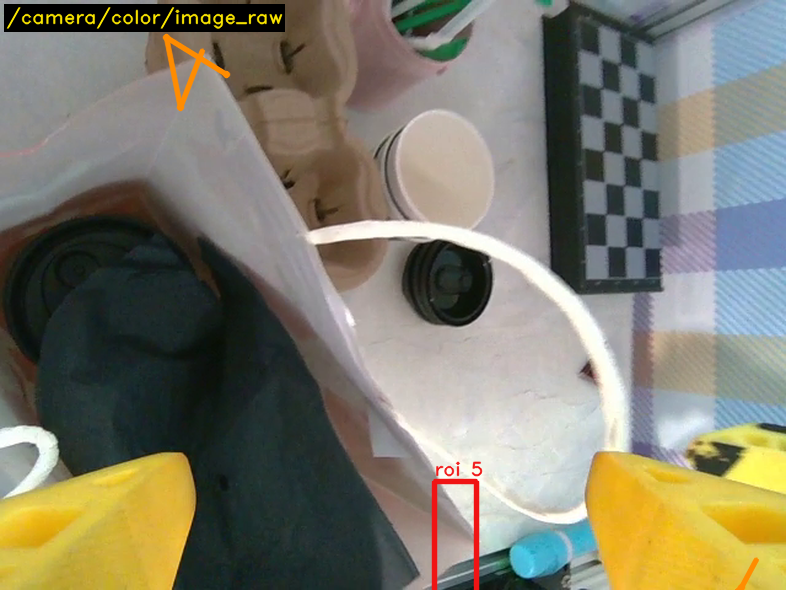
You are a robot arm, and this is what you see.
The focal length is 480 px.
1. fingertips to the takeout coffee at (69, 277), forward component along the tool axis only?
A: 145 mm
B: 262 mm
A
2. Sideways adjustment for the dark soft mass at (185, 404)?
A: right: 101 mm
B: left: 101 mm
B
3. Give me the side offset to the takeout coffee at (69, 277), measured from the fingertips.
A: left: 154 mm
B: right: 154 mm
A
